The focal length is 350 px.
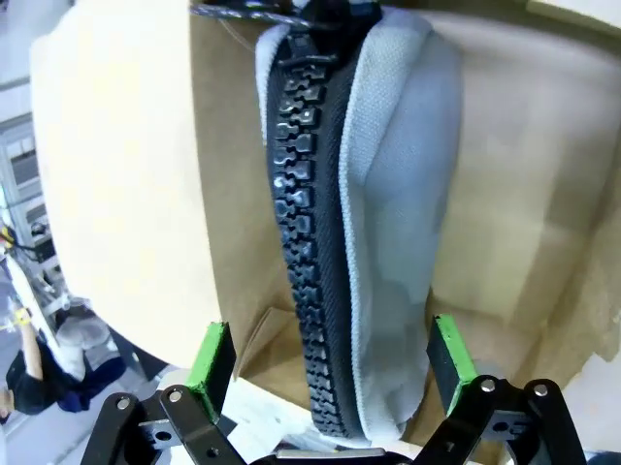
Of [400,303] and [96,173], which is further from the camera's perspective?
[96,173]

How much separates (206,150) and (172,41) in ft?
0.169

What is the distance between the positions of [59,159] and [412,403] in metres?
0.280

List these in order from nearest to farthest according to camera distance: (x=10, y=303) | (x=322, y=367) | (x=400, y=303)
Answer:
(x=322, y=367) < (x=400, y=303) < (x=10, y=303)

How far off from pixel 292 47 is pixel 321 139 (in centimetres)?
3.4

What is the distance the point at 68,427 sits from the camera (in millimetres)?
2354

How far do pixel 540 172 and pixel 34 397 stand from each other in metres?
2.659

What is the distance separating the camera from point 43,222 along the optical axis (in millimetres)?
1498

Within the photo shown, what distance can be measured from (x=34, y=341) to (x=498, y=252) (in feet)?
7.969

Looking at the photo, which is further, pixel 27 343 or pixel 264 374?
pixel 27 343

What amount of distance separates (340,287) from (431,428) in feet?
0.460

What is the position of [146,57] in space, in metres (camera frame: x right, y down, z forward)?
(-0.072, -0.081, 0.130)

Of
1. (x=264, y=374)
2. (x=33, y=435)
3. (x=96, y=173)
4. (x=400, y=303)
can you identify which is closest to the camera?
(x=400, y=303)

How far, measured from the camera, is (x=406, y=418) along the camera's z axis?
0.548 ft

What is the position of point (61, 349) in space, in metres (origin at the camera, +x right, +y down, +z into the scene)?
(-1.461, 0.639, 1.660)

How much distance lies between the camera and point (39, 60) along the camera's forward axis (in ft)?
0.590

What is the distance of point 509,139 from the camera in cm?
15.5

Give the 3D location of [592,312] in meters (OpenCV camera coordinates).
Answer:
(0.125, 0.032, 0.120)

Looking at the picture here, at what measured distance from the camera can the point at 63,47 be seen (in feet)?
0.518

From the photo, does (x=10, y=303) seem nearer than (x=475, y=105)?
No

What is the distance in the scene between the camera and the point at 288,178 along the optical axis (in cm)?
10.7

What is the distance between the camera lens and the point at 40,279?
1454mm

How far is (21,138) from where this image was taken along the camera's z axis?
1378 mm
